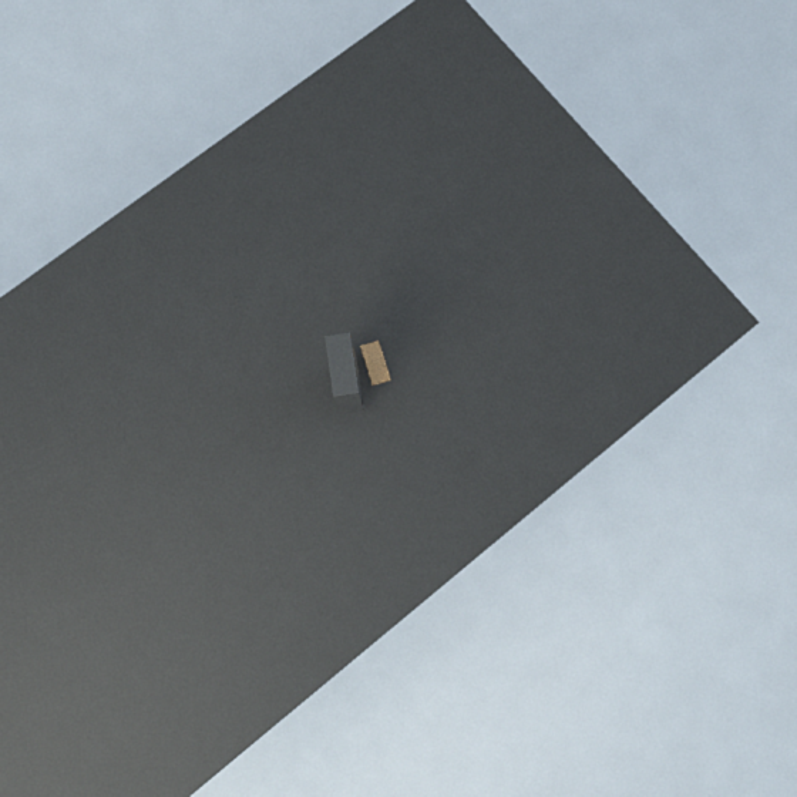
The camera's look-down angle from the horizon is 81°.
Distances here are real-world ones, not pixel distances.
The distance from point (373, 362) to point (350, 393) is 160 mm.
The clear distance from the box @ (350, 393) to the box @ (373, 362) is 10 mm.
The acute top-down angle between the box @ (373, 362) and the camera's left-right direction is 73°.
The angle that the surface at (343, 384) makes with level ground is 0°.
